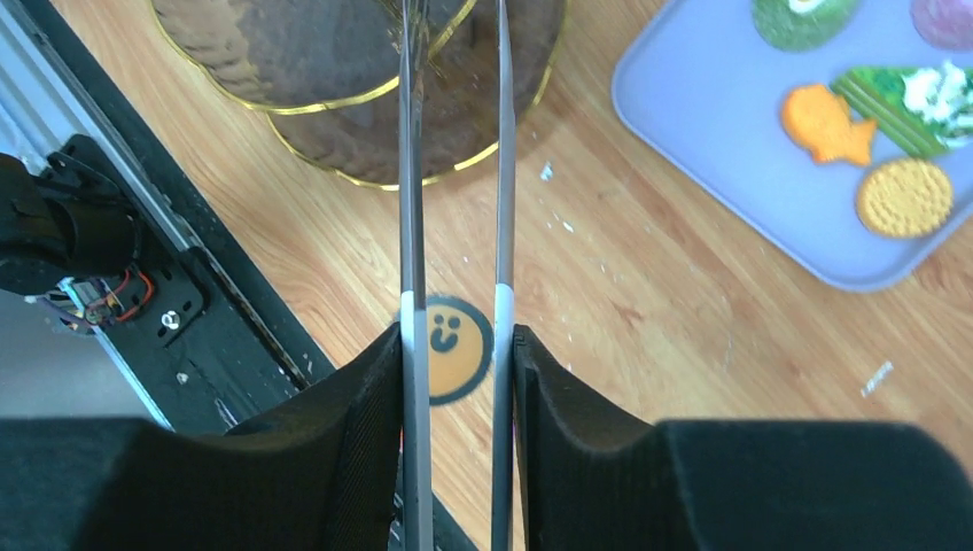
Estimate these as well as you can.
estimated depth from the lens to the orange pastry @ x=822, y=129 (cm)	30.0
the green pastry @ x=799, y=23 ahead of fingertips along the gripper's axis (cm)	22.5
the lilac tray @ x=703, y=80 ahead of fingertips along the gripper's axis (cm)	22.8
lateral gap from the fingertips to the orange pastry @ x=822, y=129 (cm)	right: 21.4
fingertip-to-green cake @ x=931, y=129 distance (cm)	30.6
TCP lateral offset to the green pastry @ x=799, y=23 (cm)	right: 19.7
